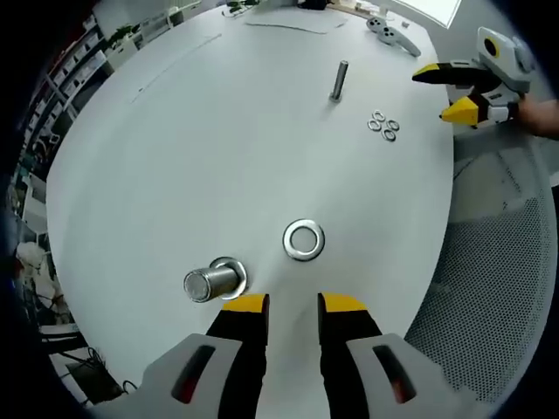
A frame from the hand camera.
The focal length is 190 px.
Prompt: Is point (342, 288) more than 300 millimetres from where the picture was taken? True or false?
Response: false

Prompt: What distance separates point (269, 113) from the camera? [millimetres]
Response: 197 millimetres

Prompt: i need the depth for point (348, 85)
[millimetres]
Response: 215 millimetres

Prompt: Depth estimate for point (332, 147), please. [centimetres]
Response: 18.4 centimetres

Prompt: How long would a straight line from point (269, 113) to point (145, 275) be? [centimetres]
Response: 23.5 centimetres

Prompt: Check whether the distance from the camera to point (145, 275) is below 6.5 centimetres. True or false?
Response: false

